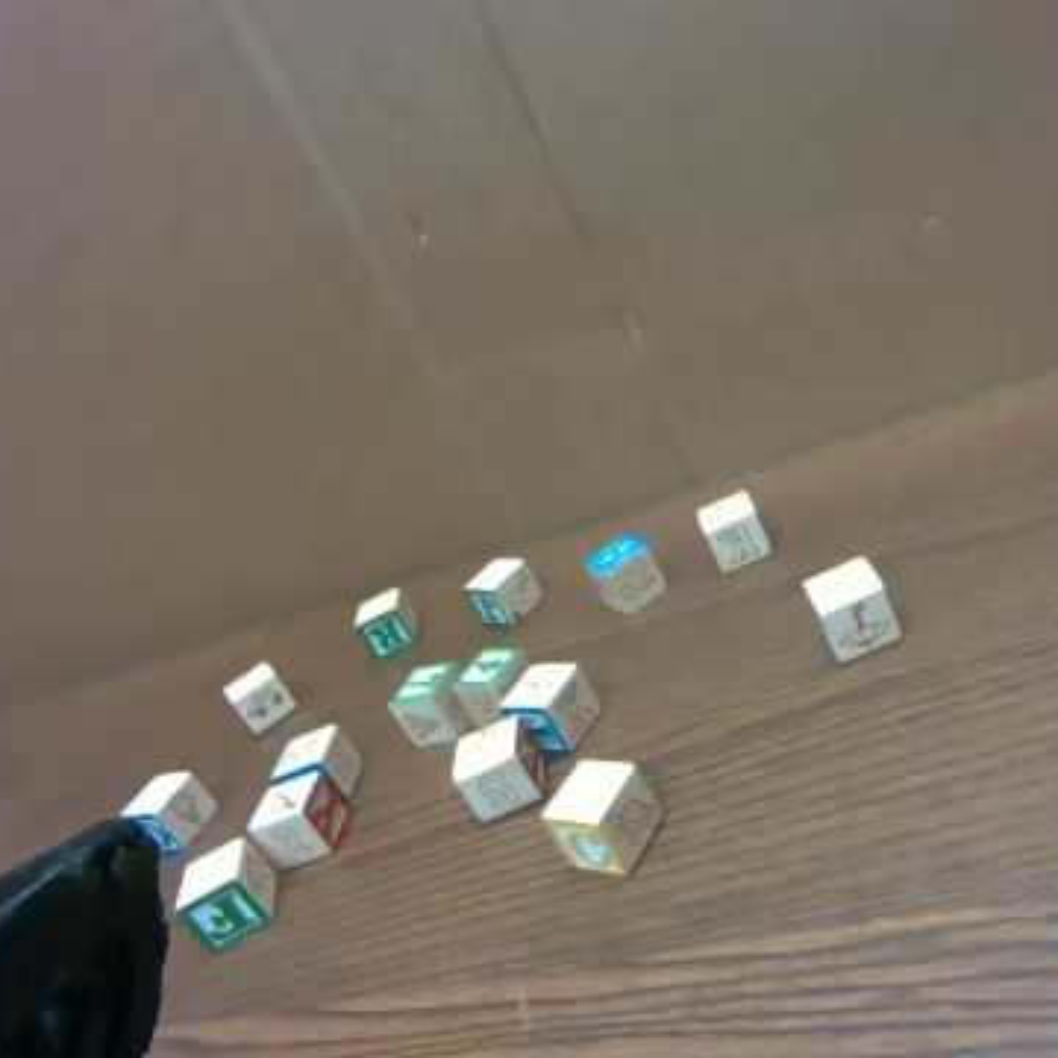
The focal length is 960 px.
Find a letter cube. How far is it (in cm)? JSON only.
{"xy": [601, 818], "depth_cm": 35.3}
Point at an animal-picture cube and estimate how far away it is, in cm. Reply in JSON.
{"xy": [498, 774], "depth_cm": 41.4}
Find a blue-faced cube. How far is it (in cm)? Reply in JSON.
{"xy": [548, 700], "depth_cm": 43.8}
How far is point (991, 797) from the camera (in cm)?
32.2
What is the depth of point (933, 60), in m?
0.51
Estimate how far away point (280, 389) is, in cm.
68.5
